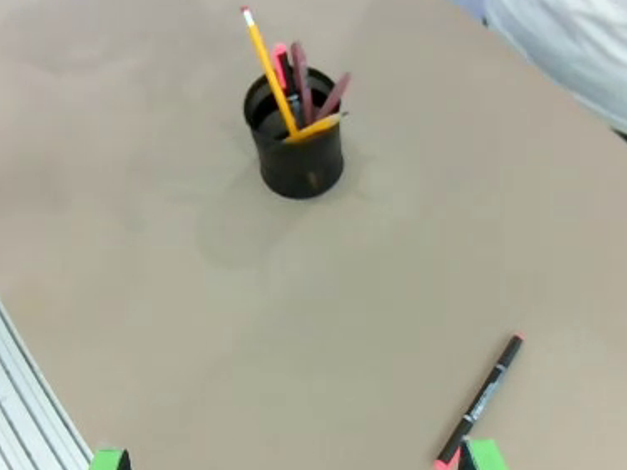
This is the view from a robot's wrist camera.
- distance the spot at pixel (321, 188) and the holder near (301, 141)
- 8.2 cm
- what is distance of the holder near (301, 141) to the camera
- 49.7 cm
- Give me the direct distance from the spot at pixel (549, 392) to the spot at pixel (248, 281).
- 28.6 cm
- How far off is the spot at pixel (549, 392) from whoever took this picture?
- 48.7 cm
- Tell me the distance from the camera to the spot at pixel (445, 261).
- 54.3 cm
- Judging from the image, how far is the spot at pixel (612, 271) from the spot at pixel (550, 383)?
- 12.7 cm
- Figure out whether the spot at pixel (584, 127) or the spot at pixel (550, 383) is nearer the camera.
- the spot at pixel (550, 383)
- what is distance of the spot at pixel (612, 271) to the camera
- 52.7 cm
